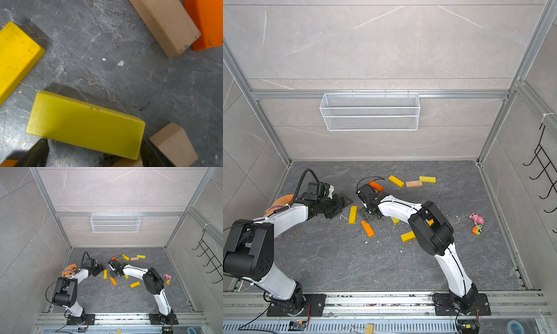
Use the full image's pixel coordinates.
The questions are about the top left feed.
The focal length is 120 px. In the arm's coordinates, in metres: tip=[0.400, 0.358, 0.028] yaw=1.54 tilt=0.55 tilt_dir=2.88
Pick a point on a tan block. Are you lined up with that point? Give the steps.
Tan block: at (174, 140)
Spot straight below the gripper: (97, 144)
Gap right in the picture: about 0.066 m
Gap up in the picture: about -0.001 m
Picture right, in the arm's axes = (cos(yaw), sin(yaw)) = (cos(1.54), sin(1.54)) = (0.031, 1.000)
Picture up, in the arm's axes = (-sin(yaw), cos(yaw)) = (-1.000, 0.031)
Move = gap right * picture right + gap up * picture up = 0.066 * (0.031, 1.000) + (-0.001) * (-1.000, 0.031) = (0.003, 0.066) m
Target = tip + move = (0.400, 0.358) + (0.003, 0.066) = (0.403, 0.424) m
Length of the move = sqrt(0.003^2 + 0.066^2) = 0.066 m
Lined up (within 0.02 m)? 0.066 >= 0.02, so no
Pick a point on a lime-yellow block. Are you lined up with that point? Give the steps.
Lime-yellow block: at (85, 126)
Spot straight below the gripper: (97, 144)
Gap right in the picture: about -0.009 m
Gap up in the picture: about 0.014 m
Picture right, in the arm's axes = (cos(yaw), sin(yaw)) = (cos(1.54), sin(1.54)) = (0.031, 1.000)
Picture up, in the arm's axes = (-sin(yaw), cos(yaw)) = (-1.000, 0.031)
Move = gap right * picture right + gap up * picture up = -0.009 * (0.031, 1.000) + 0.014 * (-1.000, 0.031) = (-0.014, -0.009) m
Target = tip + move = (0.400, 0.358) + (-0.014, -0.009) = (0.386, 0.349) m
Length of the move = sqrt((-0.014)^2 + (-0.009)^2) = 0.017 m
Lined up (within 0.02 m)? 0.017 < 0.02, so yes
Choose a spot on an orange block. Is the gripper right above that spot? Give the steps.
Orange block: at (204, 6)
Spot straight below the gripper: (97, 144)
Gap right in the picture: about 0.096 m
Gap up in the picture: about 0.108 m
Picture right, in the arm's axes = (cos(yaw), sin(yaw)) = (cos(1.54), sin(1.54)) = (0.031, 1.000)
Picture up, in the arm's axes = (-sin(yaw), cos(yaw)) = (-1.000, 0.031)
Move = gap right * picture right + gap up * picture up = 0.096 * (0.031, 1.000) + 0.108 * (-1.000, 0.031) = (-0.105, 0.099) m
Target = tip + move = (0.400, 0.358) + (-0.105, 0.099) = (0.295, 0.457) m
Length of the move = sqrt((-0.105)^2 + 0.099^2) = 0.144 m
Lined up (within 0.02 m)? 0.144 >= 0.02, so no
